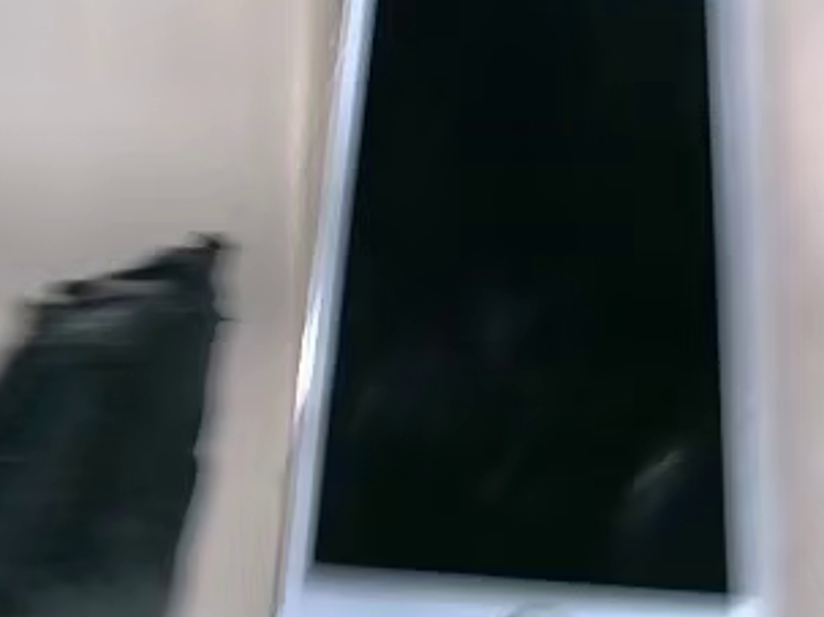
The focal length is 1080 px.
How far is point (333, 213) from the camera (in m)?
0.148
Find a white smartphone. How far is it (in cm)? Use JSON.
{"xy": [528, 523], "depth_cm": 13.7}
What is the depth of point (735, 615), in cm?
13.6
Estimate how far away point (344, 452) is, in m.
0.138
